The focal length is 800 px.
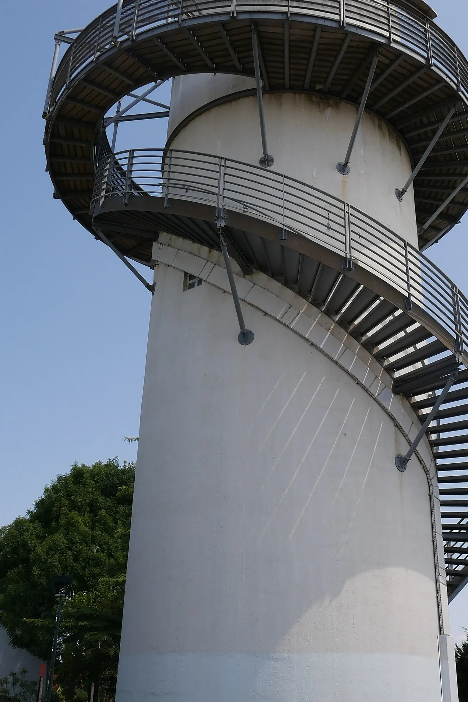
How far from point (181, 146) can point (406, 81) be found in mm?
4299

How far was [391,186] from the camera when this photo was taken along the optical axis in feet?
47.7

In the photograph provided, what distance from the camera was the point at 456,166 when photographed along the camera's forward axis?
1616 cm

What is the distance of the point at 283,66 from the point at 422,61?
239cm

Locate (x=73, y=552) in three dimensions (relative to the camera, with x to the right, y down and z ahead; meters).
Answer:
(-5.99, 7.53, 30.79)

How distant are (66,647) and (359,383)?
58.9 feet

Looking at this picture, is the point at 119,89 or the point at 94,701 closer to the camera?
the point at 119,89

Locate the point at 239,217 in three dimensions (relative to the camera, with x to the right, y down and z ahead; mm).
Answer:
(78, -2004, 11959)

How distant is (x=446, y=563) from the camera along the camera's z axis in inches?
604

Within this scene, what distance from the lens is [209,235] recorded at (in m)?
13.0

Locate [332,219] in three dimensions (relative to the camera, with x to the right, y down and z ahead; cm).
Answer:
(162, -216, 1308)

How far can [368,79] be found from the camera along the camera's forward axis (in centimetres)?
1335

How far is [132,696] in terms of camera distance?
1185 cm

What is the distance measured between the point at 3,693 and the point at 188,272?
23.7 meters

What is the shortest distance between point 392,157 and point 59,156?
647 cm

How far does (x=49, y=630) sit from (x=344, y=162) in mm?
22679

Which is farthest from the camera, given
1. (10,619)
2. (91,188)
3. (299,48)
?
(10,619)

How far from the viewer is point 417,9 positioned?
1444cm

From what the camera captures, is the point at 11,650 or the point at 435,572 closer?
the point at 435,572

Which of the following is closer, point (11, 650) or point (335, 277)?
point (335, 277)

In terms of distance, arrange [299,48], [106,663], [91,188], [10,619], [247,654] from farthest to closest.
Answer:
[10,619] → [106,663] → [91,188] → [299,48] → [247,654]

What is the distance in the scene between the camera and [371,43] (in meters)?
13.1

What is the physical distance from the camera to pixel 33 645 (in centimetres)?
3116
